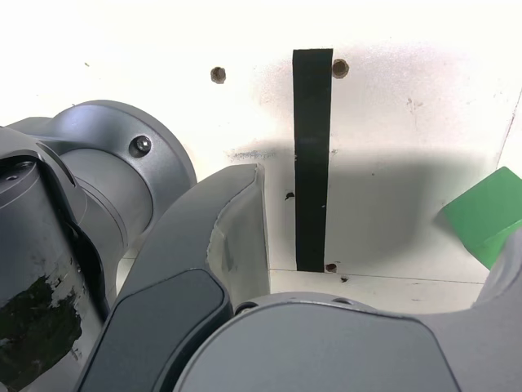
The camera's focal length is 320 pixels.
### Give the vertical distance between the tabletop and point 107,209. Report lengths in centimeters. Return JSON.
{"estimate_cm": 5.8}

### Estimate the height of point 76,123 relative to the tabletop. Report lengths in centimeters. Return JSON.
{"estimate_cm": 1.8}

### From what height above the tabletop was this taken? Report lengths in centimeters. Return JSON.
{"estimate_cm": 17.6}

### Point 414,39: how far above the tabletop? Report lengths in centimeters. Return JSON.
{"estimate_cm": 0.0}

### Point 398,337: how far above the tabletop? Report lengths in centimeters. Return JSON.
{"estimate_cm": 14.0}

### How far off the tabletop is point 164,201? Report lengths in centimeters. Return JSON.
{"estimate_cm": 2.0}

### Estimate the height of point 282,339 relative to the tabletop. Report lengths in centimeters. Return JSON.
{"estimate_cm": 14.2}

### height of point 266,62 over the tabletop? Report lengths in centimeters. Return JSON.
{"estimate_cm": 0.0}

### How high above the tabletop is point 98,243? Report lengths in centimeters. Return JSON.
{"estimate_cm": 7.6}

